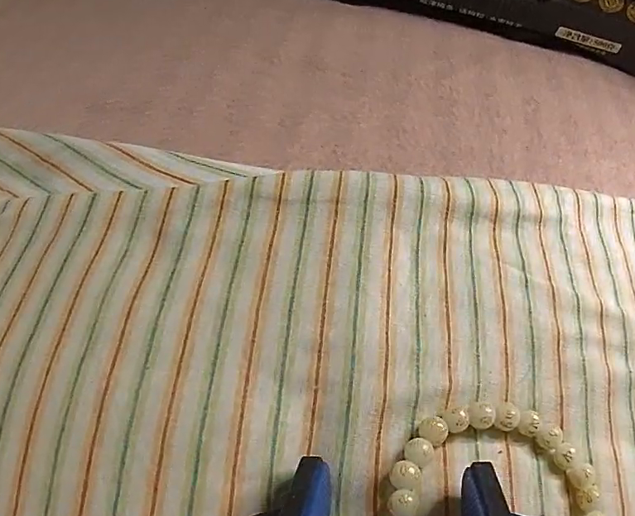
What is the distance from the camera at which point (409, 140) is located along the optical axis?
197 mm

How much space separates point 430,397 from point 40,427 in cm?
10.6

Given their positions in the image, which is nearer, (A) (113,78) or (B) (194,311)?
(B) (194,311)

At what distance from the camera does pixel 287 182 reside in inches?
6.68

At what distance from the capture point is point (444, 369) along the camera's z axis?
0.136m

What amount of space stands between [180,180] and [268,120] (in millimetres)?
47

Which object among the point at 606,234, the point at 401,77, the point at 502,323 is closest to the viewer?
the point at 502,323

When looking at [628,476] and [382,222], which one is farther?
[382,222]

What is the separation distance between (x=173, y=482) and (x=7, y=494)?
1.87 inches

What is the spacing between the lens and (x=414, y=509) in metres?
0.111

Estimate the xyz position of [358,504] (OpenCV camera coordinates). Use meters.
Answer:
(0.009, 0.059, 0.112)

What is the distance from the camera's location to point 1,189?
16.3 centimetres

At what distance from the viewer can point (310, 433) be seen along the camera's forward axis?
4.79 inches

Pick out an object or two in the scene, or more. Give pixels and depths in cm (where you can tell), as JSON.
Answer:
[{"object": "pale yellow bead bracelet", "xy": [493, 420]}, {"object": "striped cloth", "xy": [58, 362], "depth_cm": 12.7}]

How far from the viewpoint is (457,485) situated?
0.382ft

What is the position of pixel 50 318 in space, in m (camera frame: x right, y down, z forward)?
(-0.078, 0.014, 0.134)

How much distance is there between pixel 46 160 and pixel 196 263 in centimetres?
8.1

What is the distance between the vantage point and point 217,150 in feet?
0.599
